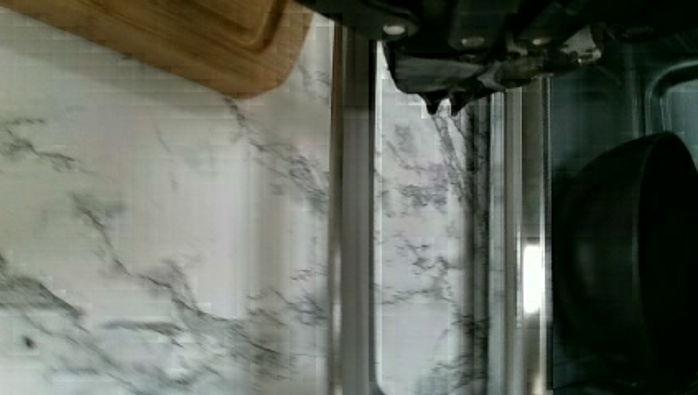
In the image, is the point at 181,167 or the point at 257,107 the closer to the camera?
the point at 181,167

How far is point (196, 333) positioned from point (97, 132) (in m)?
0.09

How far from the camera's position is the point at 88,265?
0.612 ft

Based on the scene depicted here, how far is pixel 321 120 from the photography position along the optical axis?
0.876 feet

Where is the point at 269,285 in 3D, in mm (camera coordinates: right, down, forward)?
(-41, 44, 238)

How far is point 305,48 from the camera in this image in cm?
26.3

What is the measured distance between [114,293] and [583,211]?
0.27 m

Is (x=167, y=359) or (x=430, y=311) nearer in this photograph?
(x=167, y=359)

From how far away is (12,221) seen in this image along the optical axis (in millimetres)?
171

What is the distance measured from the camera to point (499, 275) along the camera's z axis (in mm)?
326

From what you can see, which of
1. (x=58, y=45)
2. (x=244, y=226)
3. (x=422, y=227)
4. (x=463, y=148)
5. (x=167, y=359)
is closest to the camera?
(x=58, y=45)

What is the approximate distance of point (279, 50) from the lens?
22.5 cm

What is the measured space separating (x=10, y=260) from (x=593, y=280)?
0.971ft

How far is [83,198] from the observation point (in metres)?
0.19

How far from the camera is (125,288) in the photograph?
19.5 centimetres

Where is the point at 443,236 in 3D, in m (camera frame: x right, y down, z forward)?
(0.056, 0.028, 0.329)

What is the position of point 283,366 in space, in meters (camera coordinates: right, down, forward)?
(-0.034, 0.082, 0.241)

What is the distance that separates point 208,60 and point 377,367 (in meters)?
0.18

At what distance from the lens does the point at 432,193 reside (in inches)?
12.80

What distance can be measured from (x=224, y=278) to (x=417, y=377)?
0.471 ft

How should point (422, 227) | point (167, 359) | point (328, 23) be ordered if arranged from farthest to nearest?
point (422, 227)
point (328, 23)
point (167, 359)

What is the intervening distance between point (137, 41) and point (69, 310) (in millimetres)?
100
